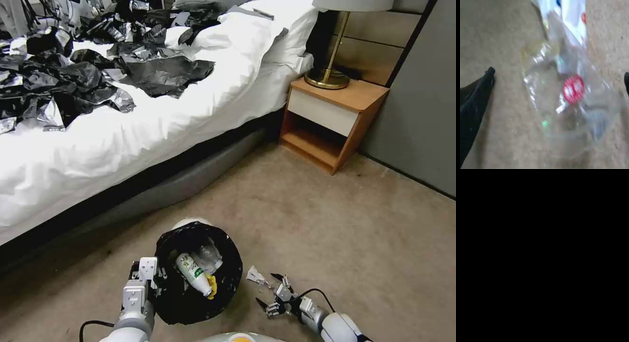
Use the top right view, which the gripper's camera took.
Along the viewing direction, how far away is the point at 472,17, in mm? Roughly 151 mm from the viewpoint.
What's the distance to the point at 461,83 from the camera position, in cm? Looks like 13.3 cm.
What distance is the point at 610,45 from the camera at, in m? Roughly 0.147 m.
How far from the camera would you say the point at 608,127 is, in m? I'd estimate 0.127 m.
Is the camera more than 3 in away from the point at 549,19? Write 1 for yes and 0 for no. 1
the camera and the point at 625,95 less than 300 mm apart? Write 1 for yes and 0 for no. 1
